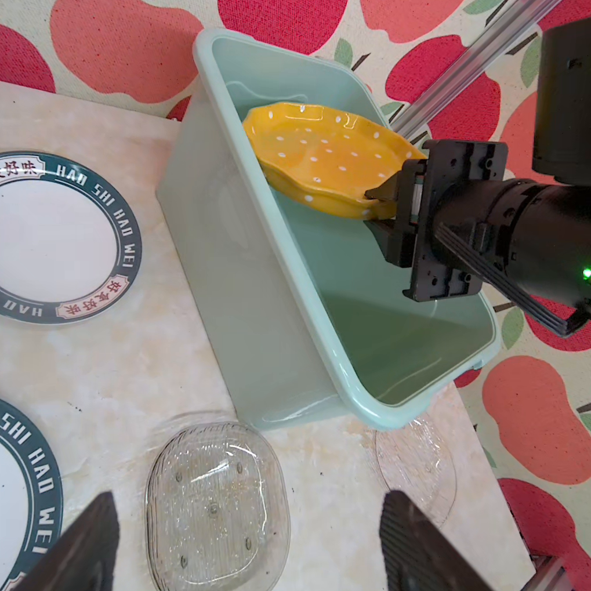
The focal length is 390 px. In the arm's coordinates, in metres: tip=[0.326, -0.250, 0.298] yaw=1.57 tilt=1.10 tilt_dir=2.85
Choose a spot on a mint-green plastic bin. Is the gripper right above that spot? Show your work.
Mint-green plastic bin: pixel (324, 345)
Where the gripper would land: (65, 536)
Offset right in the picture ~ 0.119 m
Offset up in the picture ~ 0.105 m
Picture right, in the arm's axes = (cos(yaw), sin(yaw)) = (cos(1.57), sin(1.57)) = (0.001, 1.000)
Picture up, in the arm's axes = (-sin(yaw), cos(yaw)) = (-1.000, 0.001)
Move = offset right * picture right + offset up * picture up = 0.119 * (0.001, 1.000) + 0.105 * (-1.000, 0.001) = (-0.105, 0.119) m
Target = tip + move = (0.326, -0.250) + (-0.105, 0.119) = (0.221, -0.131) m
Distance to move = sqrt((-0.105)**2 + 0.119**2) = 0.159 m
Lined up (within 0.02 m)? 0.159 >= 0.02, so no
